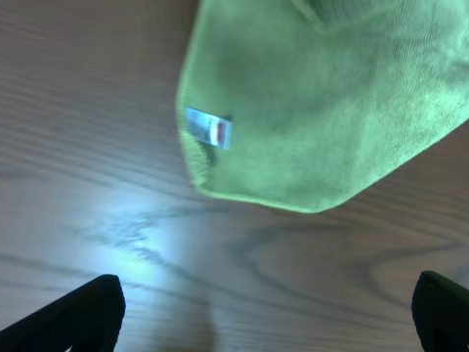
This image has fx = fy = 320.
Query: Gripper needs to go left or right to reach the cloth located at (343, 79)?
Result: right
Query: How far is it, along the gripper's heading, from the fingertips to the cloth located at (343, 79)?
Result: 18.5 cm
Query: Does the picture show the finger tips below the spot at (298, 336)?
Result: no
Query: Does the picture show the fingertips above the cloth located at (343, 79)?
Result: no
